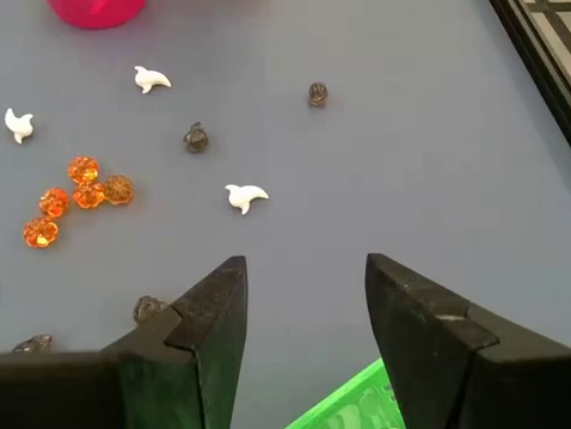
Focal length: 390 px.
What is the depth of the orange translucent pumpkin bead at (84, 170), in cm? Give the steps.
Physical size ≈ 2.4 cm
Opposite edges: (68, 170), (98, 170)
Size in pixels = 98 - 68 = 30 px
Distance = focal length * physical size / size in pixels = 390 * 2.4 / 30 = 31.2 cm
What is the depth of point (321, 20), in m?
0.418
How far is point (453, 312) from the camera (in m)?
0.071
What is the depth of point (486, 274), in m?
0.297
